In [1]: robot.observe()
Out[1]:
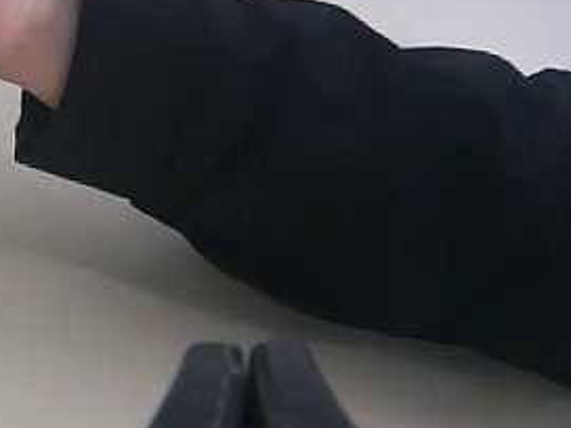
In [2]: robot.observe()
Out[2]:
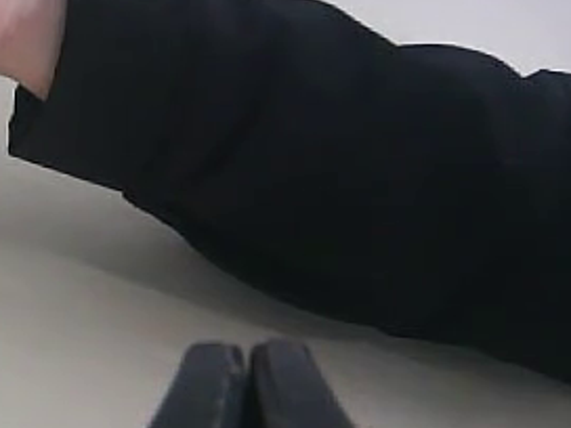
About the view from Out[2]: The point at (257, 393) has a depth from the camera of 4.1 inches.
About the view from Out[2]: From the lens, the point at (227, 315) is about 17.0 inches away.
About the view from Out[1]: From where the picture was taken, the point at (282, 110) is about 14.4 inches away.
